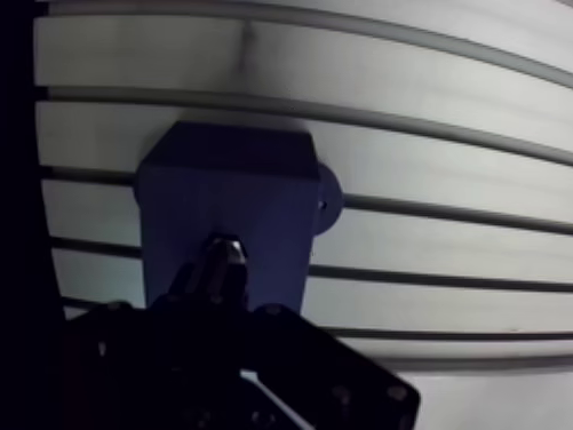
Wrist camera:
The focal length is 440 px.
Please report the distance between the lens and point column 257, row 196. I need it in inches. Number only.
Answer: 7
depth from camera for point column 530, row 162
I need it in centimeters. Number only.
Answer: 24
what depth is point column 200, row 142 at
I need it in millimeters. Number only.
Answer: 201
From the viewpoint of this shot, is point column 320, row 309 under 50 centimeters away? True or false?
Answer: True.
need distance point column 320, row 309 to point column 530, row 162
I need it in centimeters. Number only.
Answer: 17
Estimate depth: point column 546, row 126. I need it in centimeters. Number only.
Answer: 23
